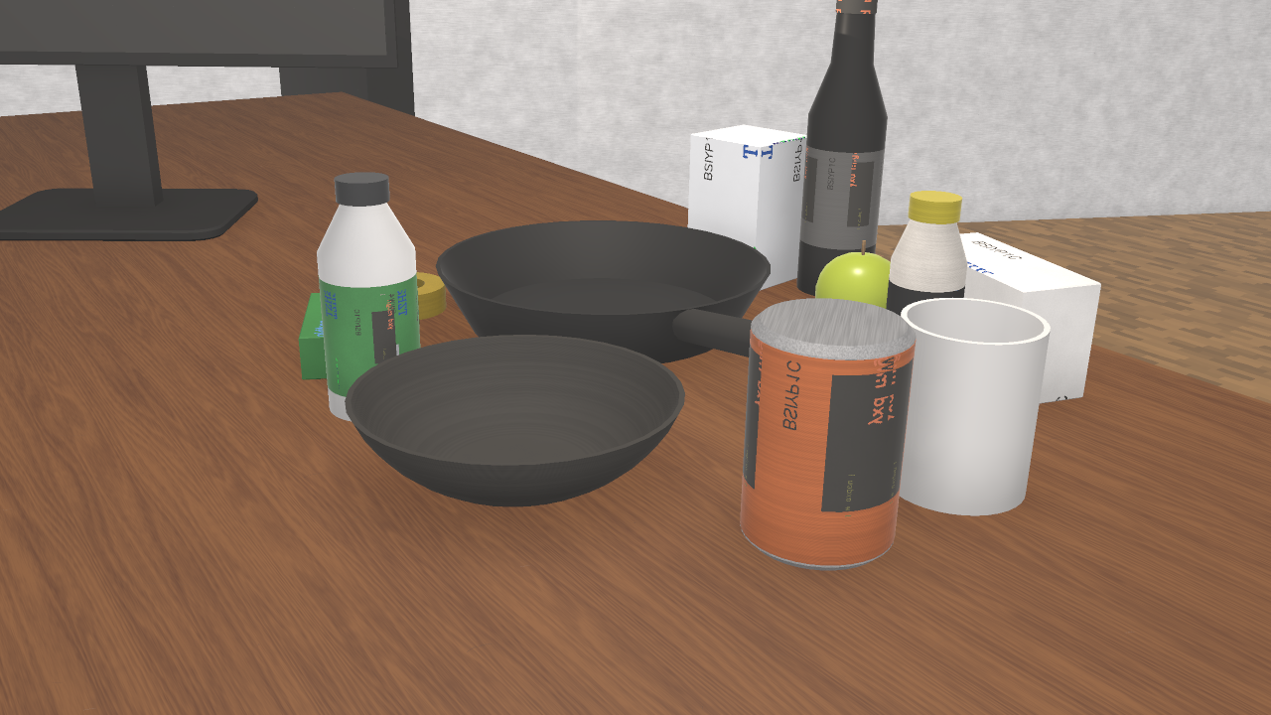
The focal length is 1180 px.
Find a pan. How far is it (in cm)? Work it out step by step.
Pixel: (609, 284)
Edges: (437, 260), (749, 306)
Apparent size = sqrt((749 - 437)^2 + (306 - 260)^2) = 315 px
Real size ≈ 23.0 cm
Depth = focal length * real size / apparent size = 1180 * 23.0 / 315 = 86.2 cm
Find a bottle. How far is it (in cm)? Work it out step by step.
Pixel: (843, 149)
Edges: (807, 145), (884, 150)
Apparent size = sqrt((884 - 807)^2 + (150 - 145)^2) = 77 px
Real size ≈ 5.8 cm
Depth = focal length * real size / apparent size = 1180 * 5.8 / 77 = 88.9 cm
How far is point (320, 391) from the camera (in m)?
0.73
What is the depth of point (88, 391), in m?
0.72
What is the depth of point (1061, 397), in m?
0.73
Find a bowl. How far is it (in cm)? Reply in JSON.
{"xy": [515, 415], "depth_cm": 67.8}
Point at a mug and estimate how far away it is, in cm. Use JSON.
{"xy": [972, 404], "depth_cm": 57.1}
